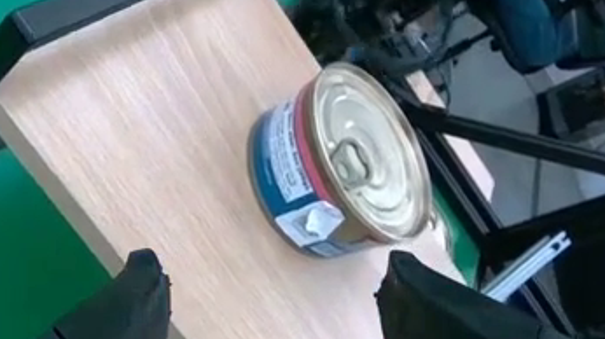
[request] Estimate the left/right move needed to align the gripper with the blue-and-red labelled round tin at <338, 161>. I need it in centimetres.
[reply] Right 3.8 cm.
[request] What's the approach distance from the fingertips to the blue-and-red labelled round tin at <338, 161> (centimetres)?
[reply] About 13.0 cm.
